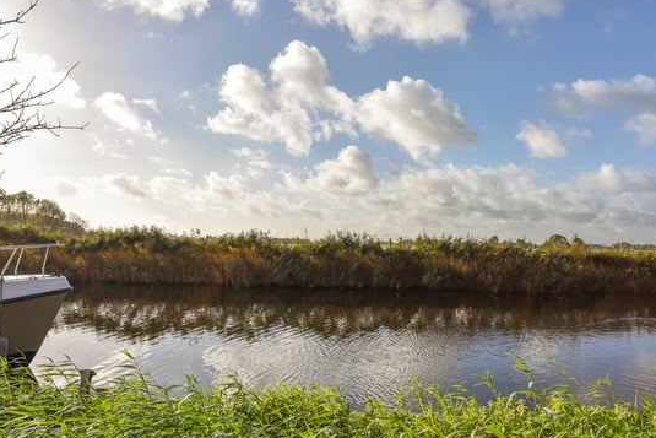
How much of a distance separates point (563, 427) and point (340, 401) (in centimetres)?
212

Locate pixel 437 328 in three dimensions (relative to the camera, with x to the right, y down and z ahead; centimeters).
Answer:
(276, 276, 1027)

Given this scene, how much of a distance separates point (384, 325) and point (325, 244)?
9.13 metres

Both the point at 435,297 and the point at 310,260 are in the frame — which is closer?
the point at 435,297

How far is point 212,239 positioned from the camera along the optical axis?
2156 cm

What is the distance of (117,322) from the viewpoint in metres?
11.4

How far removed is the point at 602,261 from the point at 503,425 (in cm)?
1840

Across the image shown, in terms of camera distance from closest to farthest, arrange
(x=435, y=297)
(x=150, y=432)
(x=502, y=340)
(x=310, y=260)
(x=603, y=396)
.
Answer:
(x=150, y=432)
(x=603, y=396)
(x=502, y=340)
(x=435, y=297)
(x=310, y=260)

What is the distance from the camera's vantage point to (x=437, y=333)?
972cm

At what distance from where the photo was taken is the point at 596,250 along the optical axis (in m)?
19.2

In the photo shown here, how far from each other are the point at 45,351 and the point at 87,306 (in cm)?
535

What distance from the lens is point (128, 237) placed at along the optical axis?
71.4ft

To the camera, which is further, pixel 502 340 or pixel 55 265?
pixel 55 265

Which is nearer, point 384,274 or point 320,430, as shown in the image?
point 320,430

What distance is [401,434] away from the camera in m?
3.40

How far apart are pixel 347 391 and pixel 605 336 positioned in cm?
706

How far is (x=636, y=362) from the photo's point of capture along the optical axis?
23.5 feet

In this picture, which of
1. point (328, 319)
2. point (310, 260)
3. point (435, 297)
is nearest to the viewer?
point (328, 319)

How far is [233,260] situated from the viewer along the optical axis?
18.7m

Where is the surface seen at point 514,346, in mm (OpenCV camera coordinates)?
(3932, 2698, 8422)

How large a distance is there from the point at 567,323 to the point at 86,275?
19.5 metres

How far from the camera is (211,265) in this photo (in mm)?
19101

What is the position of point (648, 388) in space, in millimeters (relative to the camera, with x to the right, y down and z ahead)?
(4870, 2581, 5857)
